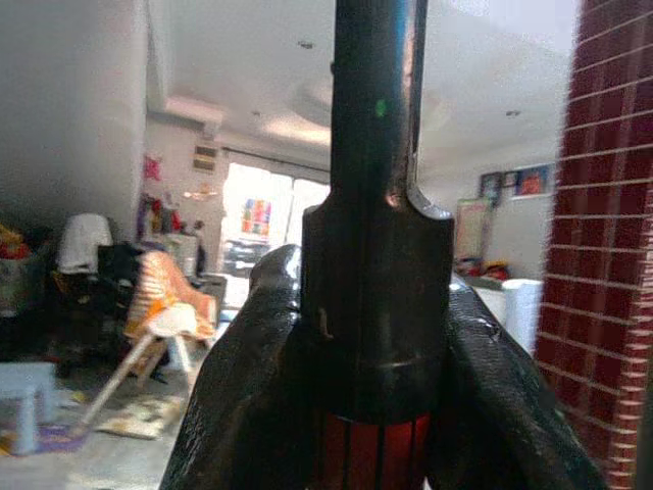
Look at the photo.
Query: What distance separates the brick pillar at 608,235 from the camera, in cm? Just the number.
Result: 61.9
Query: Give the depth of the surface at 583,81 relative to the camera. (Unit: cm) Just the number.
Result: 71.3
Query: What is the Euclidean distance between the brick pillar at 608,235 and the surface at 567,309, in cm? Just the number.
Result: 13.1
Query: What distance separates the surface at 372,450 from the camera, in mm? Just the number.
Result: 63
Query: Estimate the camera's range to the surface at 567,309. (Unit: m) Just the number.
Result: 0.665
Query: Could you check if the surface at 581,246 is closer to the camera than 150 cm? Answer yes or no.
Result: Yes.
